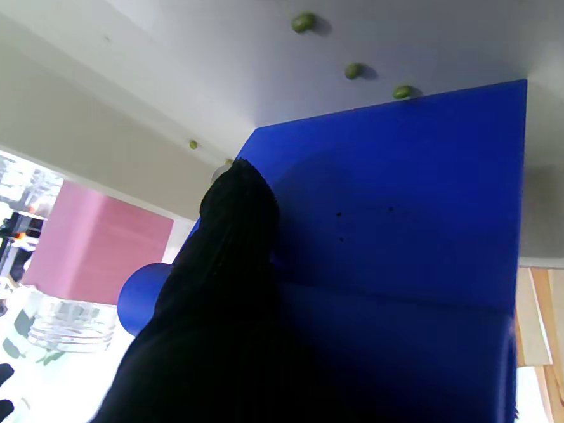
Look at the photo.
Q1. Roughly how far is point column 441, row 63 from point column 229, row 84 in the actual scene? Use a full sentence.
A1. distance from point column 441, row 63 to point column 229, row 84 is roughly 8.2 cm

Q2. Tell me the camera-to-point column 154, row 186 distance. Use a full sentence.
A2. In camera coordinates, point column 154, row 186 has a depth of 20.6 cm.

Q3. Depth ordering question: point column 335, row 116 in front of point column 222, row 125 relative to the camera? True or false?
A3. True.

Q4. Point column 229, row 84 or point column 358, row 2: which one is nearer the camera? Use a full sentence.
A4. Depth-wise, of point column 229, row 84 and point column 358, row 2, the nearer is point column 358, row 2.

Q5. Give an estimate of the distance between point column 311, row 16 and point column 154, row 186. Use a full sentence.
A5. Going straight from point column 311, row 16 to point column 154, row 186 covers 14.0 cm.

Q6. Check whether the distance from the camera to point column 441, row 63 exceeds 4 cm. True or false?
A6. True.

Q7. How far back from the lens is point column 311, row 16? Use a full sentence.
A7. Measured from the camera, point column 311, row 16 is 10.1 cm away.

